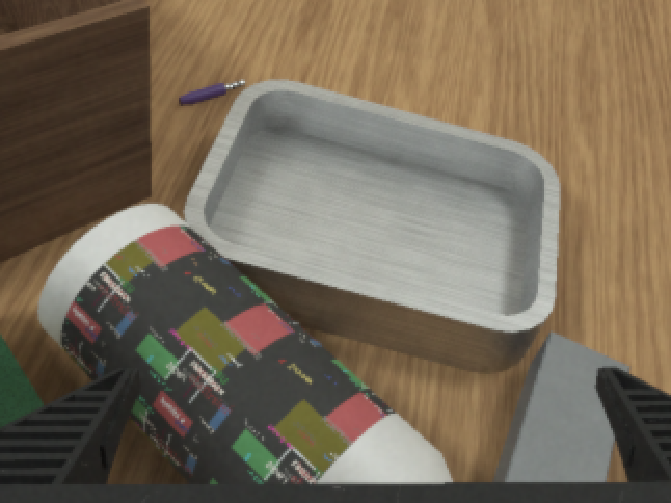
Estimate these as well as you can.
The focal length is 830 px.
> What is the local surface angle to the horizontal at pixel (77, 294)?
About 48°
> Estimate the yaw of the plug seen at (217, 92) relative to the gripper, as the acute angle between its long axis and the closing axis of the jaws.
About 36°
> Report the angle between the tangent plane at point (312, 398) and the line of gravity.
About 84°
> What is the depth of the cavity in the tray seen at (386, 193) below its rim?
About 28 mm
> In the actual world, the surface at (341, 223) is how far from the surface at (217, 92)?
About 117 mm
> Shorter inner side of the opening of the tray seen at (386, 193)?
About 109 mm
